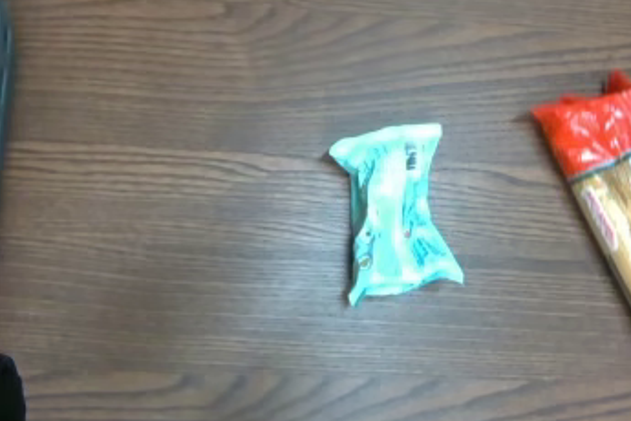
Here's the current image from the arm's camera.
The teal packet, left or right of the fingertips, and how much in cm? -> Right: 5.6 centimeters
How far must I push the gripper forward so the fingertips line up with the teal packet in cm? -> 28.5 centimeters
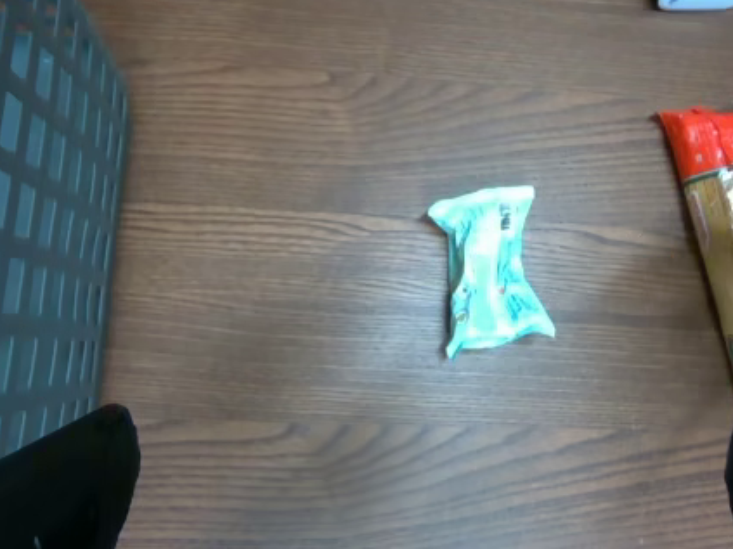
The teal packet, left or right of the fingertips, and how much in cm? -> Right: 5.6 centimeters
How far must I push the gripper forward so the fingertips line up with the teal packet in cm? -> 28.5 centimeters
